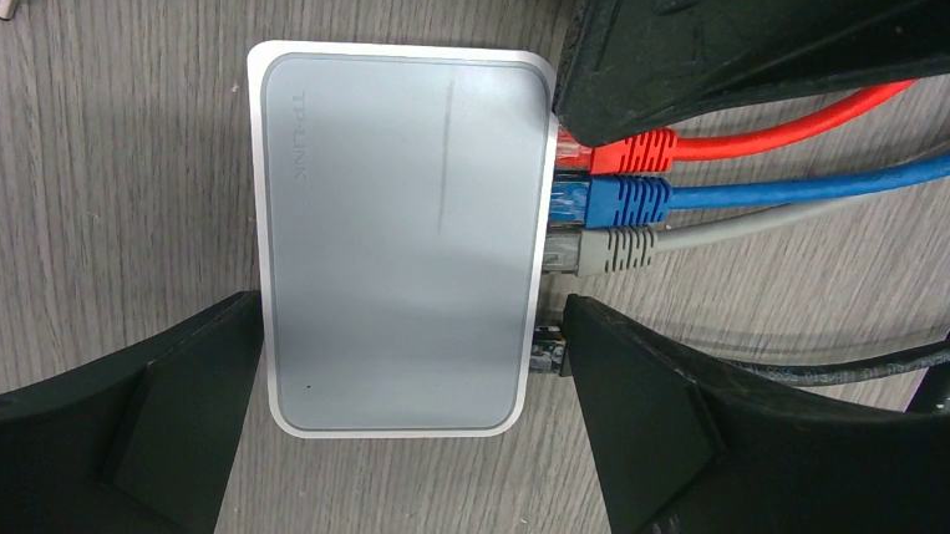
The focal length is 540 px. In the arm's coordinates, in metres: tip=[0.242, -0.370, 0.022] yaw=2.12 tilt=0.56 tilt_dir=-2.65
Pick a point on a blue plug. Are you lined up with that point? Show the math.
Blue plug: pixel (629, 198)
Spot straight below the gripper: (410, 302)
Gap right in the picture ≈ 0.055 m
Gap up in the picture ≈ 0.031 m
Picture right, in the arm's axes = (cos(yaw), sin(yaw)) = (cos(2.12), sin(2.12)) = (-0.522, 0.853)
Picture up, in the arm's axes = (-sin(yaw), cos(yaw)) = (-0.853, -0.522)
Move = gap right × picture right + gap up × picture up = 0.055 × (-0.522, 0.853) + 0.031 × (-0.853, -0.522) = (-0.055, 0.031) m
New position = tip + move = (0.242, -0.370) + (-0.055, 0.031) = (0.187, -0.339) m
Distance to move = √((-0.055)² + 0.031²) = 0.063 m
Lined up (within 0.02 m)? 0.063 ≥ 0.02, so no
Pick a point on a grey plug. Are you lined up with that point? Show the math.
Grey plug: pixel (616, 250)
Spot straight below the gripper: (410, 302)
Gap right in the picture ≈ 0.054 m
Gap up in the picture ≈ 0.017 m
Picture right, in the arm's axes = (cos(yaw), sin(yaw)) = (cos(2.12), sin(2.12)) = (-0.522, 0.853)
Picture up, in the arm's axes = (-sin(yaw), cos(yaw)) = (-0.853, -0.522)
Move = gap right × picture right + gap up × picture up = 0.054 × (-0.522, 0.853) + 0.017 × (-0.853, -0.522) = (-0.043, 0.037) m
New position = tip + move = (0.242, -0.370) + (-0.043, 0.037) = (0.199, -0.333) m
Distance to move = √((-0.043)² + 0.037²) = 0.057 m
Lined up (within 0.02 m)? 0.057 ≥ 0.02, so no
